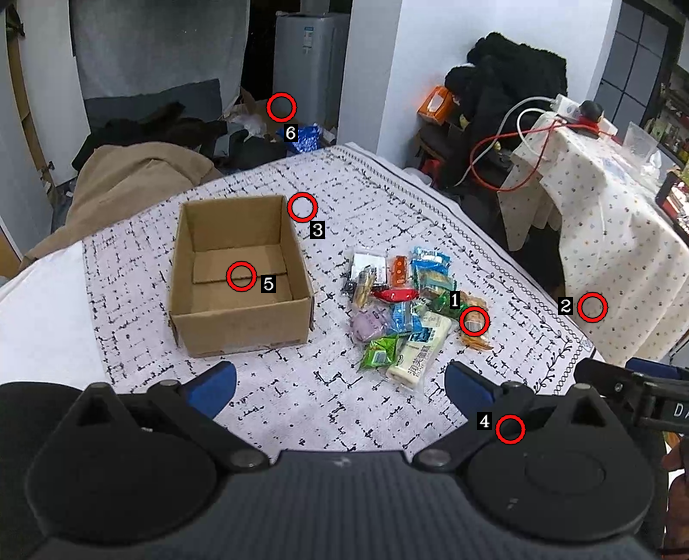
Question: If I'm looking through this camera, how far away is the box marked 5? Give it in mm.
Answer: 448

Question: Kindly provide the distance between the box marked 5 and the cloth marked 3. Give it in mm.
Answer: 192

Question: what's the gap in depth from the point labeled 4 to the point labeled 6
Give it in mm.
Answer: 1500

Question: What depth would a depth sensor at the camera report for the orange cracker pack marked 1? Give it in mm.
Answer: 411

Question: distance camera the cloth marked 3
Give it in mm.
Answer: 570

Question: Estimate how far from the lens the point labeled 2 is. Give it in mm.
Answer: 475

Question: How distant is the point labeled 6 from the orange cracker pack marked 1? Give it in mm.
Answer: 1647

